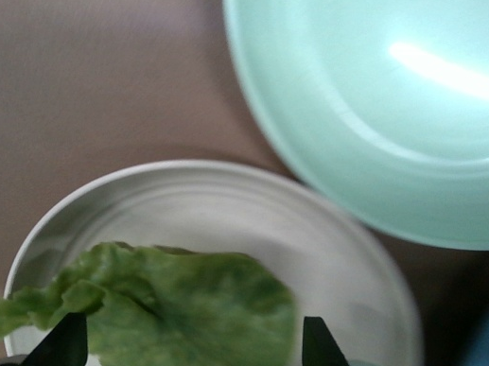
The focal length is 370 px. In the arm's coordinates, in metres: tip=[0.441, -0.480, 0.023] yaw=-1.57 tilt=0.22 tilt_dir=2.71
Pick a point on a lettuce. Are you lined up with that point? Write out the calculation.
Lettuce: pixel (197, 328)
Going straight down, the gripper lands at: (199, 319)
Gap right in the picture: about -0.002 m
Gap up in the picture: about -0.007 m
Picture right, in the arm's axes = (cos(yaw), sin(yaw)) = (cos(-1.57), sin(-1.57)) = (0.001, -1.000)
Picture up, in the arm's axes = (-sin(yaw), cos(yaw)) = (1.000, 0.001)
Move = gap right * picture right + gap up * picture up = -0.002 * (0.001, -1.000) + (-0.007) * (1.000, 0.001) = (-0.007, 0.002) m
Target = tip + move = (0.441, -0.480) + (-0.007, 0.002) = (0.434, -0.478) m
Distance to move = sqrt((-0.007)^2 + 0.002^2) = 0.007 m
Lined up (within 0.02 m)? 0.007 < 0.02, so yes
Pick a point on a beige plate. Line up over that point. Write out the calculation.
Beige plate: pixel (197, 186)
Going straight down, the gripper lands at: (199, 319)
Gap right in the picture: about -0.001 m
Gap up in the picture: about 0.063 m
Picture right, in the arm's axes = (cos(yaw), sin(yaw)) = (cos(-1.57), sin(-1.57)) = (0.001, -1.000)
Picture up, in the arm's axes = (-sin(yaw), cos(yaw)) = (1.000, 0.001)
Move = gap right * picture right + gap up * picture up = -0.001 * (0.001, -1.000) + 0.063 * (1.000, 0.001) = (0.063, 0.001) m
Target = tip + move = (0.441, -0.480) + (0.063, 0.001) = (0.504, -0.479) m
Distance to move = sqrt(0.063^2 + 0.001^2) = 0.063 m
Already lined up (within 0.02 m)? 0.063 >= 0.02, so no
